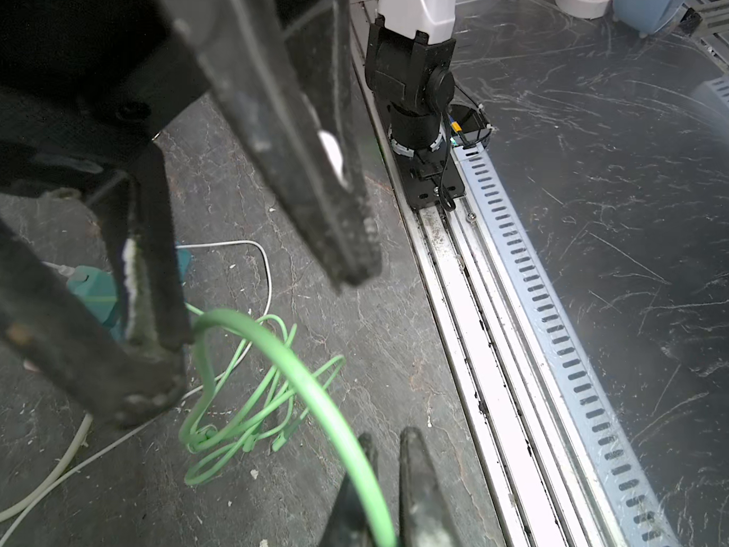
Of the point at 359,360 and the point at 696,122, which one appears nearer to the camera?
the point at 359,360

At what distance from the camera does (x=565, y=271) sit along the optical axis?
0.371 metres

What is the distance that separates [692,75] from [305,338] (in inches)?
24.52

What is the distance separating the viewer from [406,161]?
442 millimetres

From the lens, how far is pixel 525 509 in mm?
297

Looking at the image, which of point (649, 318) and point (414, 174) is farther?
point (414, 174)

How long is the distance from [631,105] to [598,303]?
285mm

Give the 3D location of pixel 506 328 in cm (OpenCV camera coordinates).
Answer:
(14.5, 5.2, 35.6)

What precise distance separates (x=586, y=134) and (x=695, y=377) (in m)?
0.289

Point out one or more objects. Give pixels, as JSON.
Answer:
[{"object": "teal cube charger", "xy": [94, 291]}, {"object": "thin green cable", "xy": [300, 384]}]

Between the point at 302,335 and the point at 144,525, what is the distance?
193 millimetres

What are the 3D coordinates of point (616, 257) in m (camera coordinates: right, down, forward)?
(0.278, -0.016, 0.371)

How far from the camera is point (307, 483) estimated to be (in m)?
0.325

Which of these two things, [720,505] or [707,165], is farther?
[707,165]

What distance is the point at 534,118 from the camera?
0.456 metres

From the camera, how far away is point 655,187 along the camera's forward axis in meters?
0.398

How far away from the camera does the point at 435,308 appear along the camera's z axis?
0.375m

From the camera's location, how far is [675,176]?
401 millimetres
